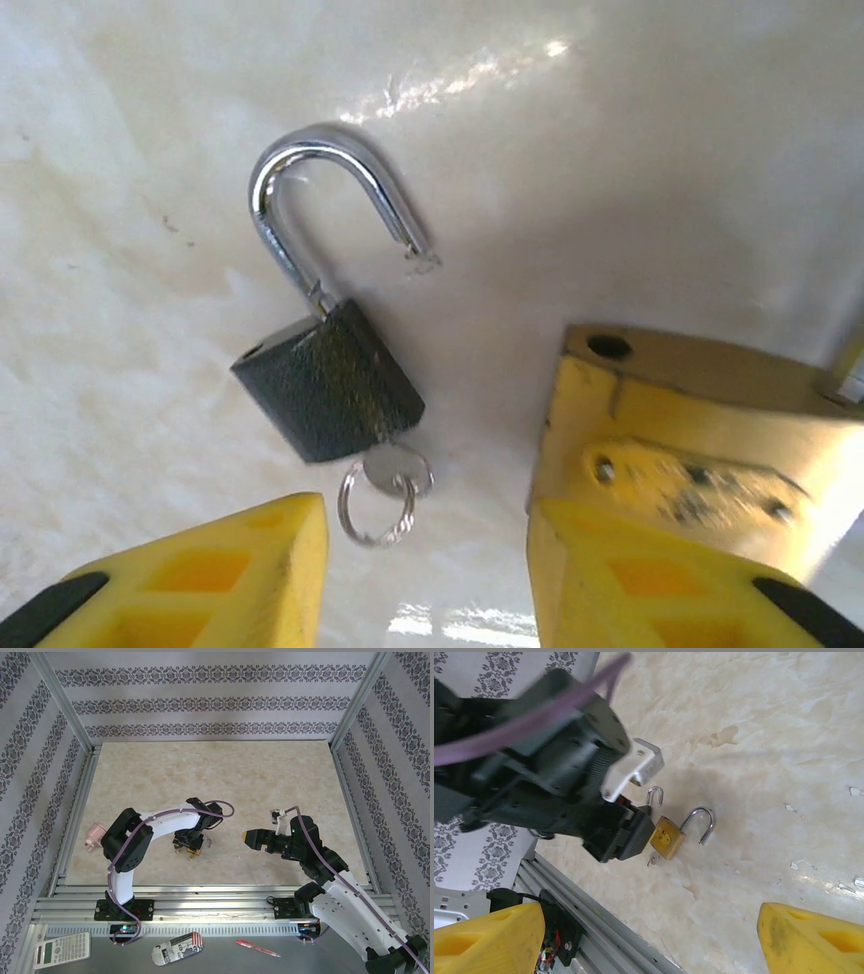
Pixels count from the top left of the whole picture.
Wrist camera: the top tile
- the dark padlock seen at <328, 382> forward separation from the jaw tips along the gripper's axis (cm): 2.0
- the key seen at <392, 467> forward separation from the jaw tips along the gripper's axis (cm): 3.0
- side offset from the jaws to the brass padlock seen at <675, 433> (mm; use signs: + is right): 37
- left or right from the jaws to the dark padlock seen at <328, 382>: left
